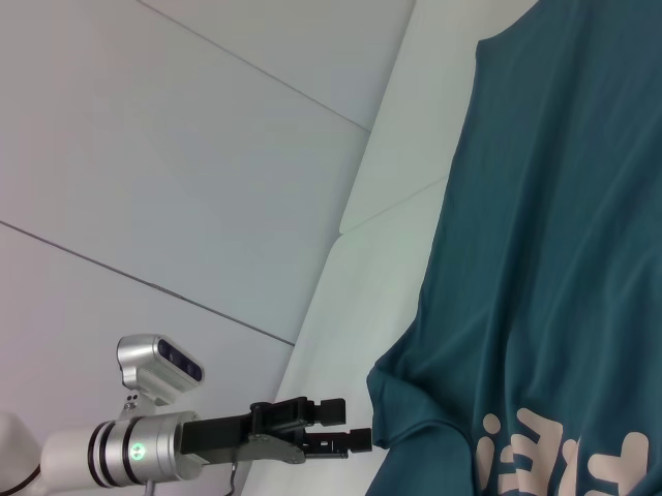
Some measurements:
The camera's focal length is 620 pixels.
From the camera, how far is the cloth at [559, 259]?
Around 445 mm
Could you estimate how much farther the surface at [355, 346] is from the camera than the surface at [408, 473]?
Around 236 mm
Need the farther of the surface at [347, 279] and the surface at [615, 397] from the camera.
The surface at [347, 279]
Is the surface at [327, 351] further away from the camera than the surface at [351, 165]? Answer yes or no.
No
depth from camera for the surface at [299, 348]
Around 904 mm
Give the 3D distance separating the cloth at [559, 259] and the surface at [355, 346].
Around 323 mm
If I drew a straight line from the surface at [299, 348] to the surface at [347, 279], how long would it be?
Around 137 mm
